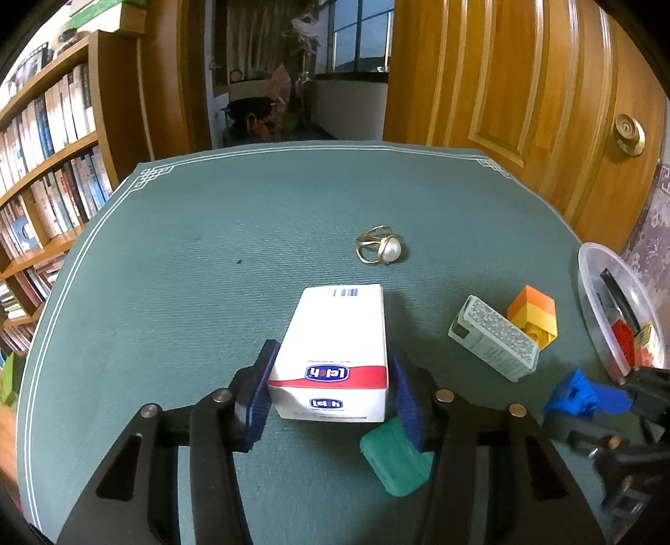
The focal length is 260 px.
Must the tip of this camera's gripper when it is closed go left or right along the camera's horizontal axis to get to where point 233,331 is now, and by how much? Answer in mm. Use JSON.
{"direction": "left", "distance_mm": 63}

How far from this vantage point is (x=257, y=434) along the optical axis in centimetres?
7.3

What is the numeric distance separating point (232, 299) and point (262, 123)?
2424 mm

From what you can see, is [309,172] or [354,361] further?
[309,172]

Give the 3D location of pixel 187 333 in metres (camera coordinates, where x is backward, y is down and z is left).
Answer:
(-0.150, 0.036, 0.096)

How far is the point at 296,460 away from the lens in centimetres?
10.6

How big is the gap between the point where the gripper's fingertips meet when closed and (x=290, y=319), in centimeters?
4.3

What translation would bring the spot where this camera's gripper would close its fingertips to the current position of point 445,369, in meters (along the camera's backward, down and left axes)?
(-0.014, 0.022, -0.073)

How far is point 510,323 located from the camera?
0.460 ft

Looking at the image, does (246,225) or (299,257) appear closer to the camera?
(299,257)

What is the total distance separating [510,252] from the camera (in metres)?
0.232

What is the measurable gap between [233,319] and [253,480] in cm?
10.2

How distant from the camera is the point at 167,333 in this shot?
0.148 metres

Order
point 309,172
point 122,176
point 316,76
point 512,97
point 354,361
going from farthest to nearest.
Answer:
point 316,76
point 122,176
point 512,97
point 309,172
point 354,361

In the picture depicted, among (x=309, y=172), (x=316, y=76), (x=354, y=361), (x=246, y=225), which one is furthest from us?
(x=316, y=76)

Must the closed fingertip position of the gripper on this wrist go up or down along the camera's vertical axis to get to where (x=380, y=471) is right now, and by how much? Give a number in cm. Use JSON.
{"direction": "down", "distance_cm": 5.5}

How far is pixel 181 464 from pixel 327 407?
0.094 meters

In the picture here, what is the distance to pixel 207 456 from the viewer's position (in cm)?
4.9

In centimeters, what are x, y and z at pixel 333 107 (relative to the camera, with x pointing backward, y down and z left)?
(-277.7, -220.0, -3.5)

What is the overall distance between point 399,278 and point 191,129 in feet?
2.640

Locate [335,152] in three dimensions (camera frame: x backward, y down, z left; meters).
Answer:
(-0.379, -0.204, -0.008)

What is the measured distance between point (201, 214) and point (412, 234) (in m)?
0.217

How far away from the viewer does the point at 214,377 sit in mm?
132

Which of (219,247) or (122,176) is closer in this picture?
(219,247)

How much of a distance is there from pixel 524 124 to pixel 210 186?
62.0 centimetres

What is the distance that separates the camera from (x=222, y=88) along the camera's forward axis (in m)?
2.313

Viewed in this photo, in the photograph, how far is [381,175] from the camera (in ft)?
1.063
